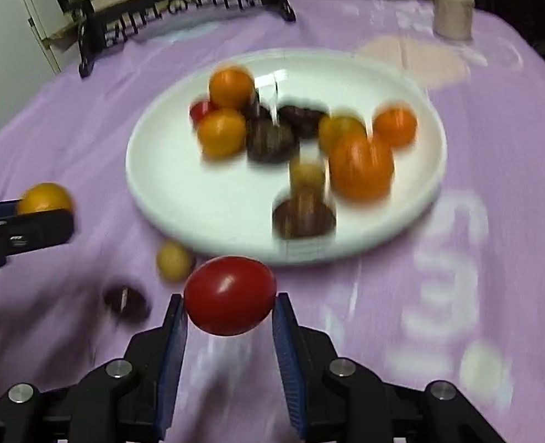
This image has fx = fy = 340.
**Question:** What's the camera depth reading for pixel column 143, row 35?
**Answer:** About 0.534 m.

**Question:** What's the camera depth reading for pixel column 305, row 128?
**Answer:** About 0.261 m.

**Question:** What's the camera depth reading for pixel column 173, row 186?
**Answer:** About 0.256 m.

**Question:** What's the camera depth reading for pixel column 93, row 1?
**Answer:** About 1.127 m.

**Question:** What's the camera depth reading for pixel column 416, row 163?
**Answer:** About 0.236 m.

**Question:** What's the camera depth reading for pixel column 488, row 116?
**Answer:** About 0.283 m.

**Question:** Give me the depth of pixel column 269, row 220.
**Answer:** Estimated at 0.229 m.

